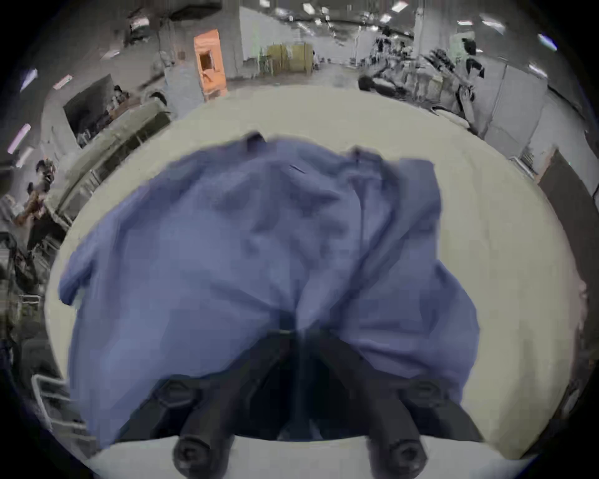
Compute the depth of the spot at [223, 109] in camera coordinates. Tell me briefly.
It's roughly 39.5 centimeters from the lens.

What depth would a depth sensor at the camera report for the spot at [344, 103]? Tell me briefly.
Roughly 36.0 centimeters from the viewpoint.

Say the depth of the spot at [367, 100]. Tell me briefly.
It's 40.0 centimeters away.

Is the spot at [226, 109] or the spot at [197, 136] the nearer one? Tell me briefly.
Should be the spot at [197, 136].

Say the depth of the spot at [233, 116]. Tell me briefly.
I'd estimate 32.8 centimeters.

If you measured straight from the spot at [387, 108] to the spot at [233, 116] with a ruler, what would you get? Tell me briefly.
Just about 40.8 centimeters.

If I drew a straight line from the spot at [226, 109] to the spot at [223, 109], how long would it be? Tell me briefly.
~1.6 centimeters

